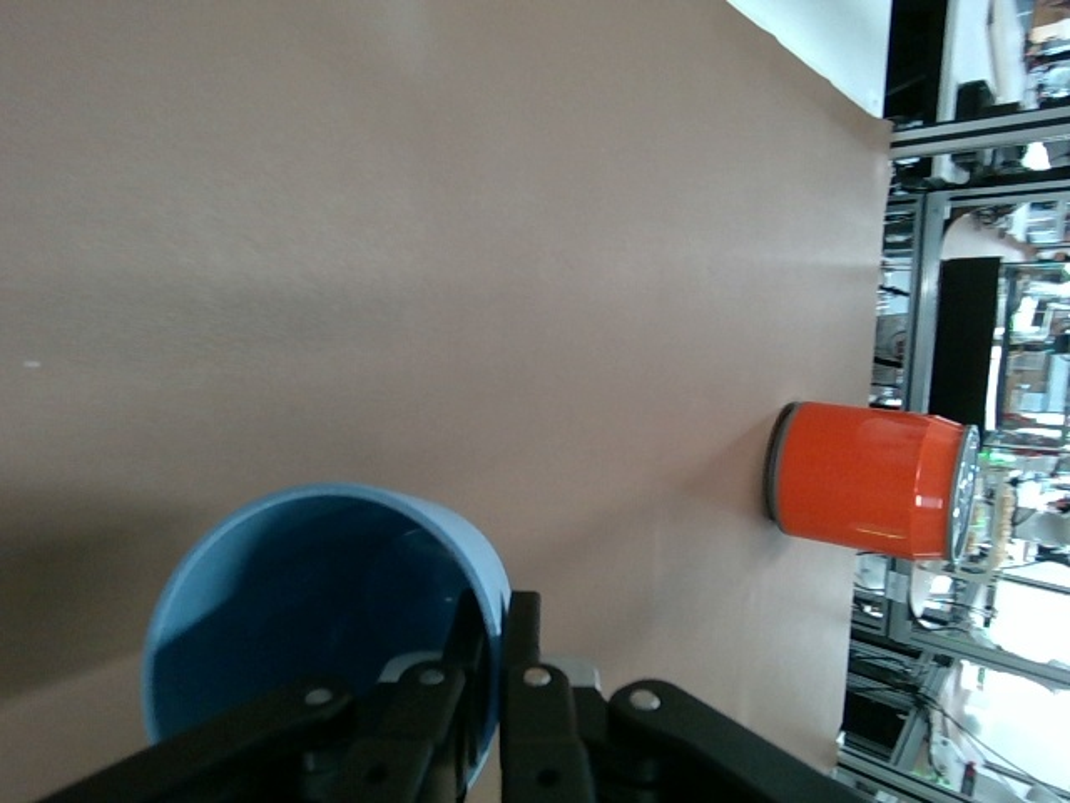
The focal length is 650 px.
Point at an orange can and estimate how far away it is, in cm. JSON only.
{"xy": [860, 477], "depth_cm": 71.6}
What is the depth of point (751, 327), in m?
0.713
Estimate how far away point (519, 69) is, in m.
0.406
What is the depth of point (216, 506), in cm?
28.7
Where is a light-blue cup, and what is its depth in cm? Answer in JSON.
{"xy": [325, 577], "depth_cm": 19.7}
